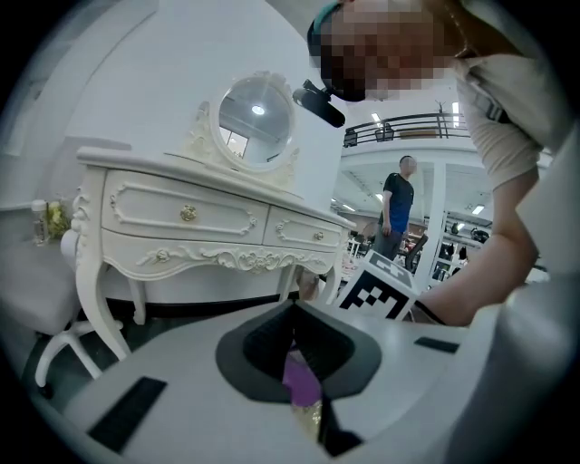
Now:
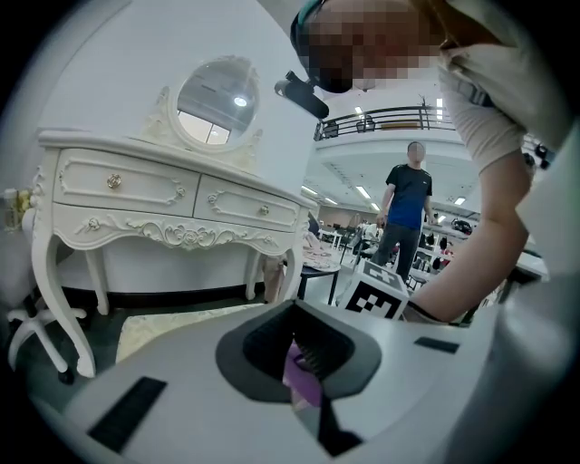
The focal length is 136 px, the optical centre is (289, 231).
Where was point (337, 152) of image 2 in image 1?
[357, 161]
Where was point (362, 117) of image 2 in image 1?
[380, 125]
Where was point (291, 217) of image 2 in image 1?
[336, 239]
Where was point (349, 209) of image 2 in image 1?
[366, 216]
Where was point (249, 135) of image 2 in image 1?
[288, 154]
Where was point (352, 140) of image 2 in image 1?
[372, 149]
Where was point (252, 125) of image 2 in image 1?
[289, 144]
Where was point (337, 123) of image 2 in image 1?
[356, 131]
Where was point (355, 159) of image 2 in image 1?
[375, 167]
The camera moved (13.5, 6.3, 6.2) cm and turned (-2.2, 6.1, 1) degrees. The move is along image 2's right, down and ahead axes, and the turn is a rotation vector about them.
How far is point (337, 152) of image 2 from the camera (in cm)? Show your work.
Match in image 1: (357, 161)
Lens distortion: too large to triangulate
Depth by eye ~ 290.9 cm
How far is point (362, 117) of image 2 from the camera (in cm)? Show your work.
Match in image 1: (380, 125)
Lens distortion: too large to triangulate
Depth by eye ~ 264.0 cm
